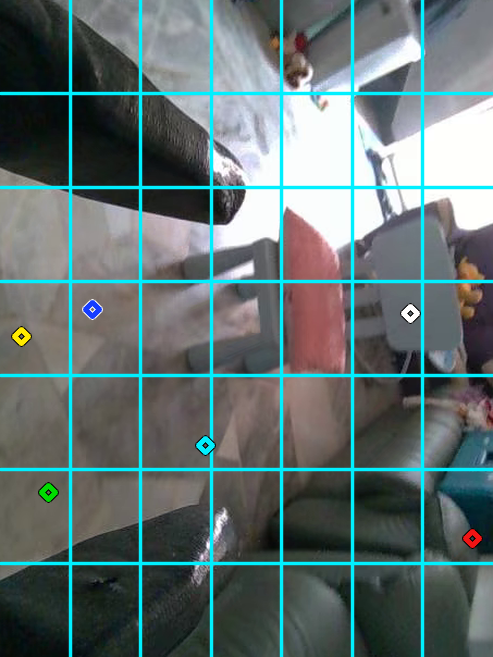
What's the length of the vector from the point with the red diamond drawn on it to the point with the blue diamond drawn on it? Approximately 40.2 inches.
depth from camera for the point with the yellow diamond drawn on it Approximately 34.2 inches.
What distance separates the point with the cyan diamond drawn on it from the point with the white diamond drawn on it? Approximately 25.3 inches.
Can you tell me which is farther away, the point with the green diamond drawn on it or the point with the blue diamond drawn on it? The point with the blue diamond drawn on it.
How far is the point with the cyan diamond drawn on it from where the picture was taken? Approximately 46.8 inches.
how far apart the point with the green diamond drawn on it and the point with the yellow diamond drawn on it Approximately 12.0 inches.
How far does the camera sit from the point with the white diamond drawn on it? Approximately 46.1 inches.
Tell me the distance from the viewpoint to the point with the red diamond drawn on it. Approximately 40.3 inches.
